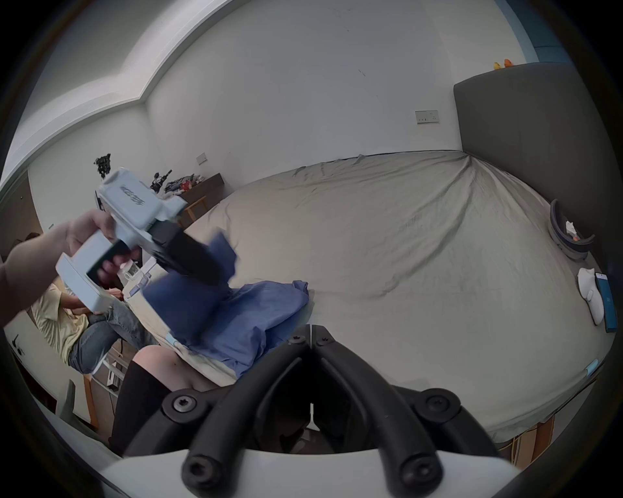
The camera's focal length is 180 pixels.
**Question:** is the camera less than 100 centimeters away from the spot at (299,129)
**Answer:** No.

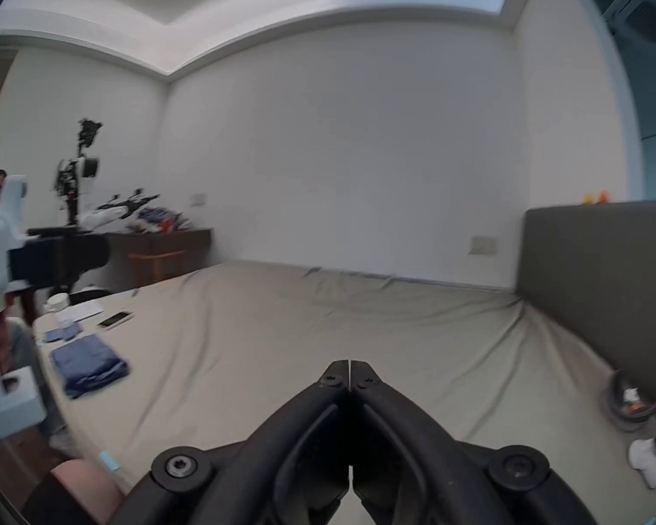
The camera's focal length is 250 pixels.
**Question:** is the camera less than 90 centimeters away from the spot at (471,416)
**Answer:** Yes.

